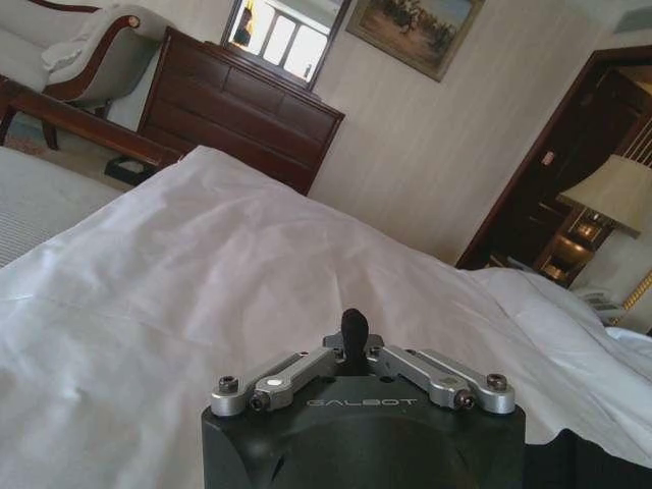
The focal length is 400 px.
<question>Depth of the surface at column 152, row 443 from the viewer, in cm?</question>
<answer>31.8 cm</answer>
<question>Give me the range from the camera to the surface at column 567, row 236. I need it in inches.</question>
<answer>87.5 in</answer>
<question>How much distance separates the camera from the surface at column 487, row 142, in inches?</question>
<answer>128.0 in</answer>
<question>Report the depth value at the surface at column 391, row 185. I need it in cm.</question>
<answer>331.4 cm</answer>
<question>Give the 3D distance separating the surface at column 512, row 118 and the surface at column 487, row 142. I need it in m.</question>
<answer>0.259 m</answer>
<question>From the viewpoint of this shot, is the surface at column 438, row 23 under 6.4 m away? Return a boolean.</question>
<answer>true</answer>
